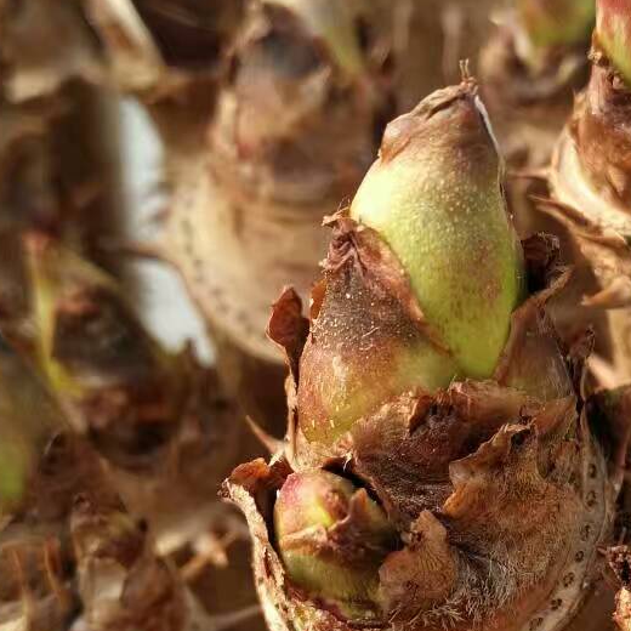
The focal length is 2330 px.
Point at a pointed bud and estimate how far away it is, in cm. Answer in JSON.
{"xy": [450, 222], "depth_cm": 20.3}
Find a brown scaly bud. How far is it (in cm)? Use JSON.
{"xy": [435, 427], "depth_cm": 20.3}
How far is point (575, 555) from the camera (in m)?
0.221
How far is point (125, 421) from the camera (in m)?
0.281
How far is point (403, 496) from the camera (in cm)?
20.7
